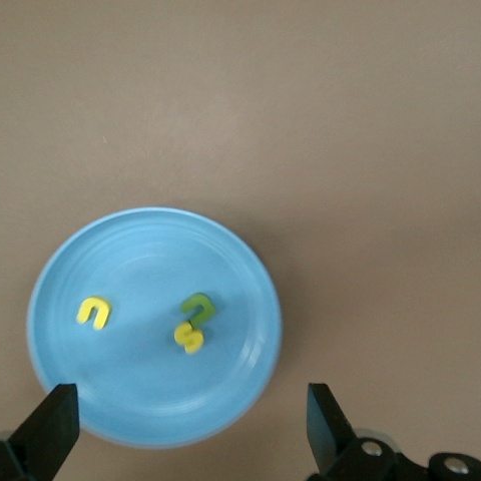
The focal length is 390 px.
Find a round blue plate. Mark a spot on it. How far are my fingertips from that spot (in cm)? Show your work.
Where the fingertips would meet: pixel (194, 391), depth ≈ 16.4 cm
Round blue plate: pixel (235, 261), depth ≈ 31.7 cm
Ahead = object depth − fingertip depth = 31.7 − 16.4 = 15.3 cm
Right of the fingertips ≈ 2.4 cm
Down from the fingertips ≈ -4.9 cm
Total distance = √(ahead² + right² + down²) = √(15.3² + 2.4² + (-4.9)²) = 16.2 cm
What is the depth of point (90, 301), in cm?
31.4
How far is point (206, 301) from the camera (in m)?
0.322
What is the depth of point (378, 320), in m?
0.346
